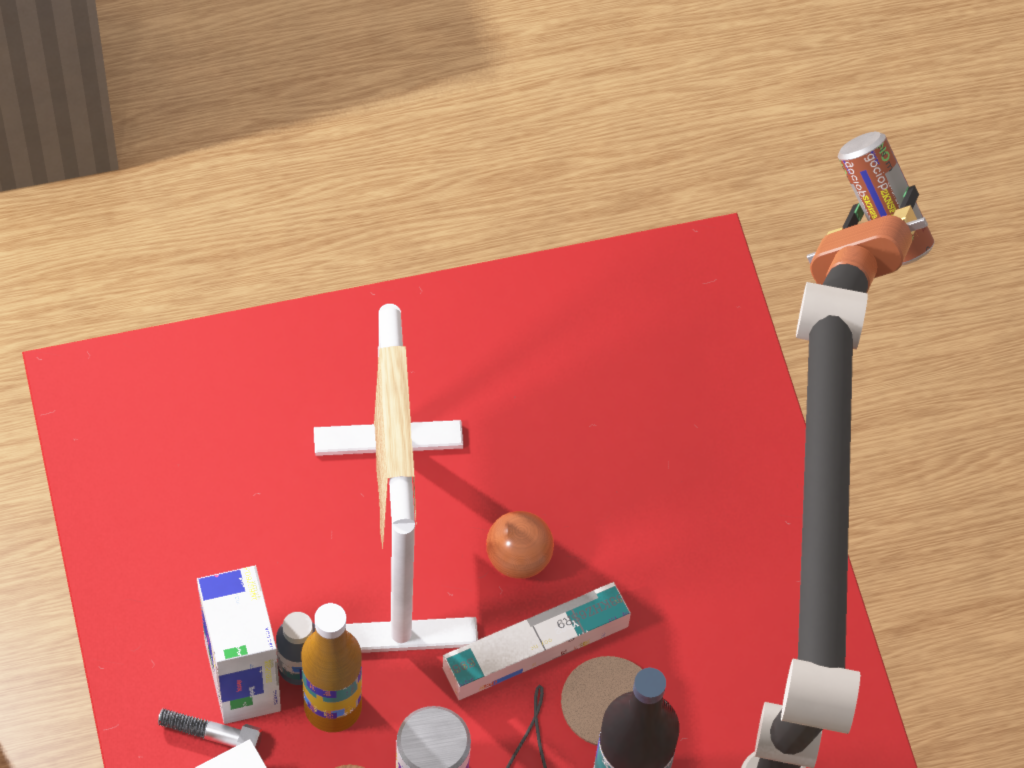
Q: Tell me if the ball would slide into a 0.1 m opening without touching the sides.
(A) Yes
(B) No
A: (A) Yes
Q: Along its longest axis, how long is the box near (x=536, y=640)?
(A) 0.07 m
(B) 0.20 m
(C) 0.12 m
(D) 0.04 m
A: (B) 0.20 m
Q: The box near (x=536, y=640): how wide?
(A) 0.07 m
(B) 0.03 m
(C) 0.02 m
(D) 0.05 m
A: (D) 0.05 m
